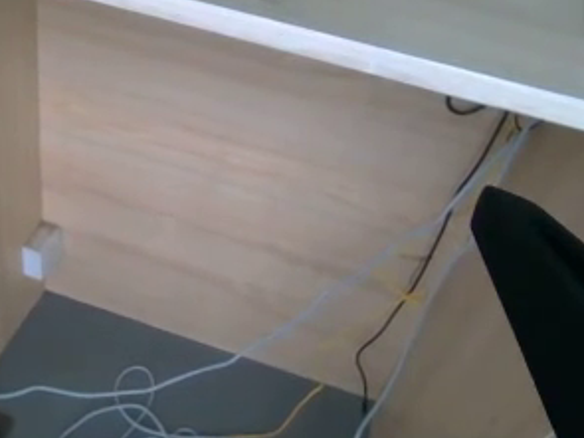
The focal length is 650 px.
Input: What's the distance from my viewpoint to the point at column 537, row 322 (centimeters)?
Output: It's roughly 11.8 cm from the lens.
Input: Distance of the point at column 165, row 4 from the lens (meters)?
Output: Its depth is about 0.414 m.
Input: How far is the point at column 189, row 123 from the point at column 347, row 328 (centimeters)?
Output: They're about 48.7 cm apart.
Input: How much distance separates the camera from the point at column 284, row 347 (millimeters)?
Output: 1293 mm or so.
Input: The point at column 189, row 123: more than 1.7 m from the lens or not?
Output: no
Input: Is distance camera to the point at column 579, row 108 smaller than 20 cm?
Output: no
